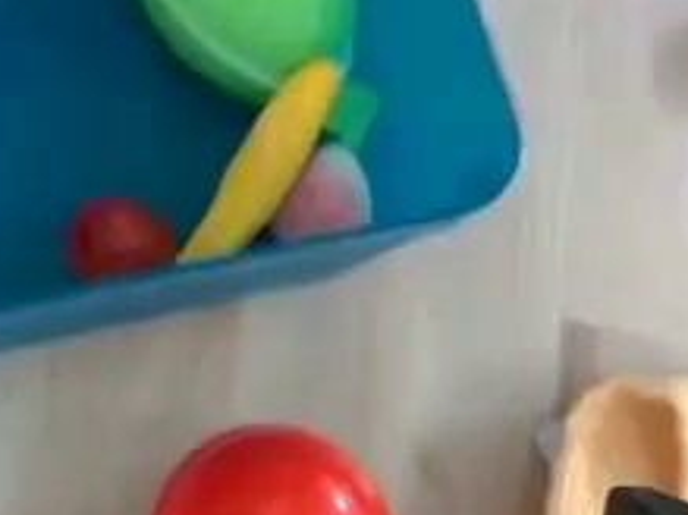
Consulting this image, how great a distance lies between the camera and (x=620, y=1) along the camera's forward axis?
1.071 ft

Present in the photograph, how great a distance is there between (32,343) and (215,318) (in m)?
0.047

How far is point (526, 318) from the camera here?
0.940ft

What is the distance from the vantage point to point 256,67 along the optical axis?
24.6cm

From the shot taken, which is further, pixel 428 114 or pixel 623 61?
pixel 623 61

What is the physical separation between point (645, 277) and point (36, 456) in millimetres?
175

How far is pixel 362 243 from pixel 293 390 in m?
0.059

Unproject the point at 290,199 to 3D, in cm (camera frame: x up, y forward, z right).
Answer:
(1.4, 25.0, -1.4)

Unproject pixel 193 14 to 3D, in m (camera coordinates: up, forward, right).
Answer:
(0.057, 0.243, -0.036)

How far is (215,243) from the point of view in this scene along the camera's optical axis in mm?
245

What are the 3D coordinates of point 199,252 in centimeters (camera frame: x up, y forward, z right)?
(0.1, 24.5, -3.5)

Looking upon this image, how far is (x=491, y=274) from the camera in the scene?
0.287m

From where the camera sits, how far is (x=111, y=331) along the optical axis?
0.250 m

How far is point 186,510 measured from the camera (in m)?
0.214

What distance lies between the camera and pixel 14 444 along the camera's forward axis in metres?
0.235

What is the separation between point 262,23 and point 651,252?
133 millimetres

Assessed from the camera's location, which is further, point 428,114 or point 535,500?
point 535,500

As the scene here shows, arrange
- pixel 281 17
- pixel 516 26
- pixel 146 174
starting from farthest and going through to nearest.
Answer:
pixel 516 26
pixel 146 174
pixel 281 17

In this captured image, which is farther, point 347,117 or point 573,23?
point 573,23

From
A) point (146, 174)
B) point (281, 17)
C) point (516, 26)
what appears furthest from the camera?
point (516, 26)

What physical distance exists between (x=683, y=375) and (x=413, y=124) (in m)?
0.109

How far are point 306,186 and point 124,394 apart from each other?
67 mm

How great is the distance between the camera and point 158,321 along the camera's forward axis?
0.255 metres
